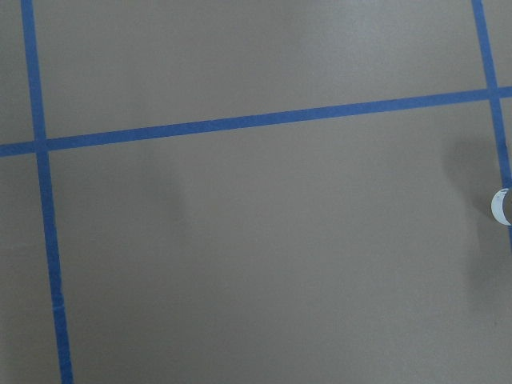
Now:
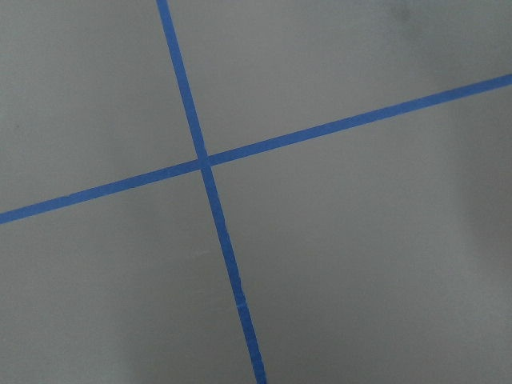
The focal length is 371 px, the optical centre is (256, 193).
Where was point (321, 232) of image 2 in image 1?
[158, 240]
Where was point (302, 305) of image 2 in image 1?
[124, 316]
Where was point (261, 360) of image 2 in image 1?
[70, 370]
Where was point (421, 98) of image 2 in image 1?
[287, 113]
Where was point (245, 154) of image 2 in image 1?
[87, 143]
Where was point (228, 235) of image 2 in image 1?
[55, 230]
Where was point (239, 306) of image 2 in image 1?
[55, 308]
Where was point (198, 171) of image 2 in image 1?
[33, 154]
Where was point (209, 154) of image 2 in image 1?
[47, 137]
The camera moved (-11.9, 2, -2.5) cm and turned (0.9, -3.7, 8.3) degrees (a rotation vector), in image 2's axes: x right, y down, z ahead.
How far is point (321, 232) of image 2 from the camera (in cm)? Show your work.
Same point in image 1: (158, 240)
Lens distortion: small
Corrected for the turn = (158, 240) rotated by (-0.9, 3.7, -8.3) degrees = (191, 257)
Disparity in x = 191 − 321 = -130 px
Pixels from centre = 191 − 256 = -65 px
Depth = (focal length × move right − pixels from centre × move ahead) / disparity = (371 × (-11.9) − (-65) × (-2.5)) / (-130) = (-4414.9 − 162.5) / (-130) = -4577.4 / (-130) = 35.2 cm
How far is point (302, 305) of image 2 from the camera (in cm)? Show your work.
Same point in image 1: (124, 316)
Lens distortion: small
Corrected for the turn = (124, 316) rotated by (-0.9, 3.7, -8.3) degrees = (169, 336)
Disparity in x = 169 − 302 = -133 px
Pixels from centre = 169 − 256 = -87 px
Depth = (focal length × move right − pixels from centre × move ahead) / disparity = (371 × (-11.9) − (-87) × (-2.5)) / (-133) = (-4414.9 − 217.5) / (-133) = -4632.4 / (-133) = 34.8 cm
